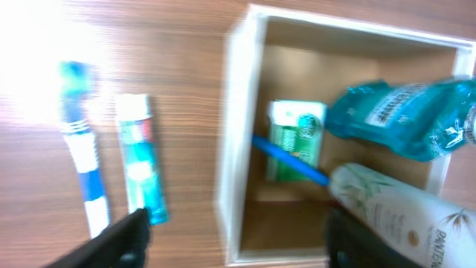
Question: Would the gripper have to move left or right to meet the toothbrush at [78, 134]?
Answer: Left.

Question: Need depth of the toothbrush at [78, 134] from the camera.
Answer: 0.241m.

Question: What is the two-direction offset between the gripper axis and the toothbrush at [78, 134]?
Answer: 0.161m to the left; 0.034m down.

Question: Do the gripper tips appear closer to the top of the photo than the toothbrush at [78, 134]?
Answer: No.

